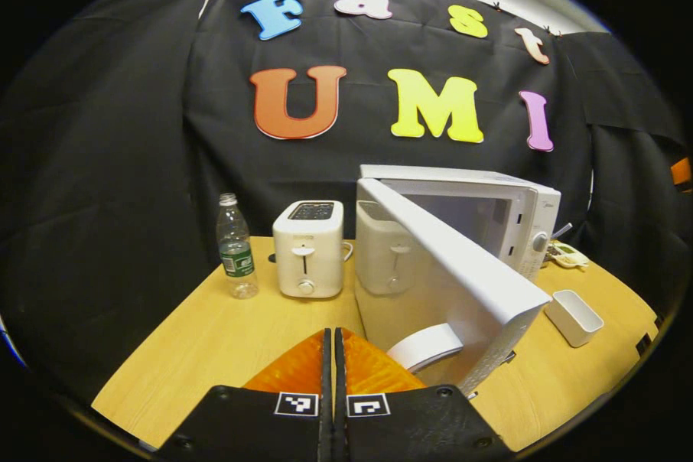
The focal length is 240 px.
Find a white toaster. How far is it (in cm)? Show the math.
Pixel: (307, 229)
Endpoints: (275, 249), (341, 248)
Size in the image = sqrt((341 - 275)**2 + (249 - 248)**2) = 66 px
Physical size ~ 12.0 cm
Distance from the camera = focal length * physical size / size in the image = 240 * 12.0 / 66 = 43.6 cm
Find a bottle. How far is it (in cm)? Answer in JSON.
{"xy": [232, 226], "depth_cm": 41.0}
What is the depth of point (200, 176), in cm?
74.3
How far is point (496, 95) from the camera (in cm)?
70.2
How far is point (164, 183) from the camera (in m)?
0.637
